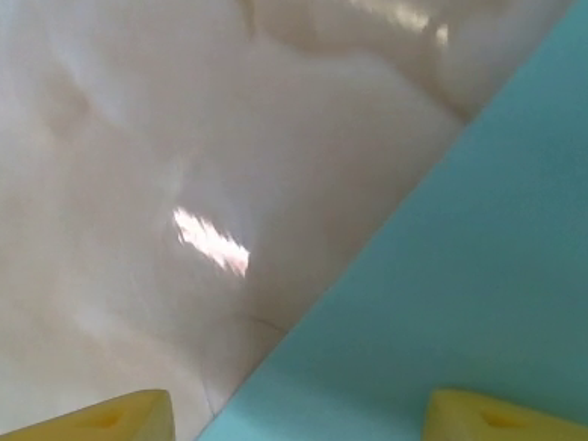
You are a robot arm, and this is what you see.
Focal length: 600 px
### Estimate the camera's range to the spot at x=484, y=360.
9.0 cm.

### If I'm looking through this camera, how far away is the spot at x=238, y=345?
10.6 cm.

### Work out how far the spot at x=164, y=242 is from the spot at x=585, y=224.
6.8 cm.

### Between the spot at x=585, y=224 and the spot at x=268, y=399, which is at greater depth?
The spot at x=268, y=399.

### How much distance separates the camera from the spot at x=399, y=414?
9.7 cm.

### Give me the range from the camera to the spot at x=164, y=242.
10.6 cm.

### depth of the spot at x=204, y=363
11.0 cm.

